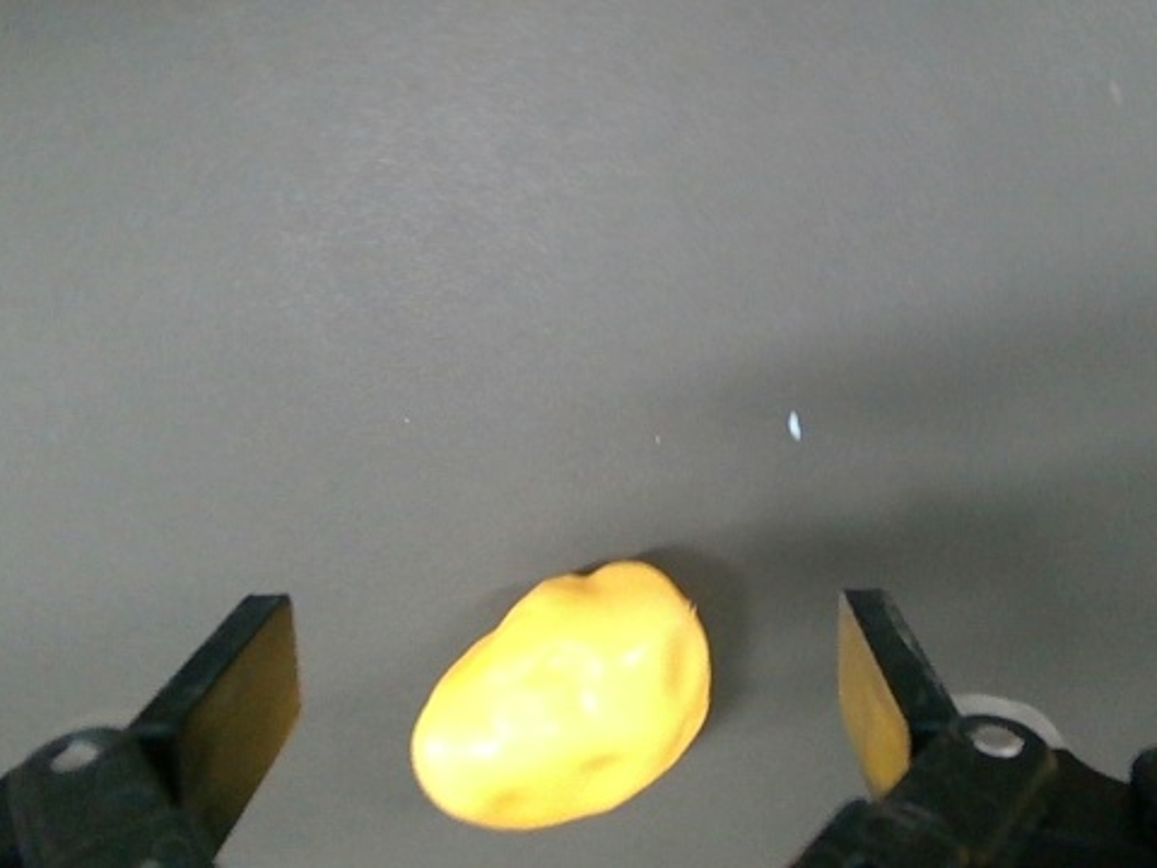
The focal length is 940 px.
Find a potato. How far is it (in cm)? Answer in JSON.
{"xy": [565, 700], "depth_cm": 25.4}
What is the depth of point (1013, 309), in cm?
29.3
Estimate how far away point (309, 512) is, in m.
0.317
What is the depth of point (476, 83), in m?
0.305
